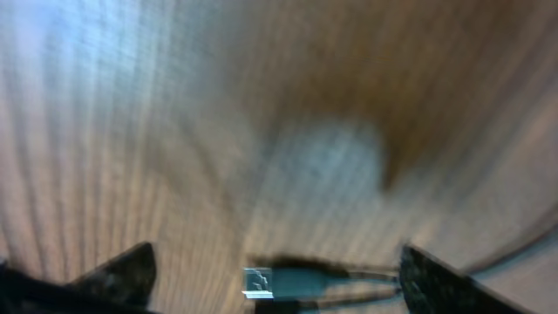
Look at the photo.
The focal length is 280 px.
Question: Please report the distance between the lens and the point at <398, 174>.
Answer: 0.105 m

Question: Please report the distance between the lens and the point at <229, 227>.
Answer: 0.128 m

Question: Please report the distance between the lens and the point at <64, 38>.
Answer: 0.088 m

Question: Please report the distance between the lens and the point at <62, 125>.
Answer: 0.106 m

